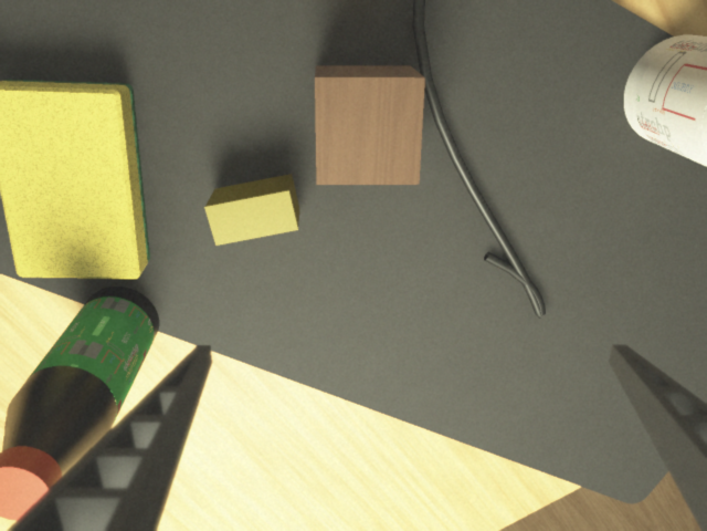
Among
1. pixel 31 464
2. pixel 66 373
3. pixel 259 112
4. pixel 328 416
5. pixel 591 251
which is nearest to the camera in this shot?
pixel 31 464

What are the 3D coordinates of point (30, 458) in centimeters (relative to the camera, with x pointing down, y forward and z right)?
(8.3, 26.3, -13.9)

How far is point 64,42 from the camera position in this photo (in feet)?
1.093

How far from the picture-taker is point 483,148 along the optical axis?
0.368 meters

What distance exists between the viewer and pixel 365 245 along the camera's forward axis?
0.389m

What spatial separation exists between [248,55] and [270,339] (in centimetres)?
18.2

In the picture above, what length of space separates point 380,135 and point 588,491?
1297 mm

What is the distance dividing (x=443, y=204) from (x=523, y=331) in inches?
4.35

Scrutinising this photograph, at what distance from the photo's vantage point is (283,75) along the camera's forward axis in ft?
1.133

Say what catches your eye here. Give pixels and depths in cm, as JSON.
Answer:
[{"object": "cube", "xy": [368, 124], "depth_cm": 30.5}, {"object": "bottle", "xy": [73, 394], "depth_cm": 29.5}, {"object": "block", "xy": [253, 209], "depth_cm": 34.0}, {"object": "sponge", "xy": [72, 179], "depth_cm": 33.6}]

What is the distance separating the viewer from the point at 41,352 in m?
0.412

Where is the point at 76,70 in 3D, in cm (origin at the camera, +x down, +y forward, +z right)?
(-10.8, 33.9, -15.3)

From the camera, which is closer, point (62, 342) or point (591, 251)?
point (62, 342)

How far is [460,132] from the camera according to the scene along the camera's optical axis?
0.363 meters

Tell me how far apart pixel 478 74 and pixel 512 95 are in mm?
24

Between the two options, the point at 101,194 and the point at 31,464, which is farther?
the point at 101,194

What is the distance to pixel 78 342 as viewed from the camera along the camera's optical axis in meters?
0.329

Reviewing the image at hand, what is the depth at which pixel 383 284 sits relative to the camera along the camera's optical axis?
1.317ft
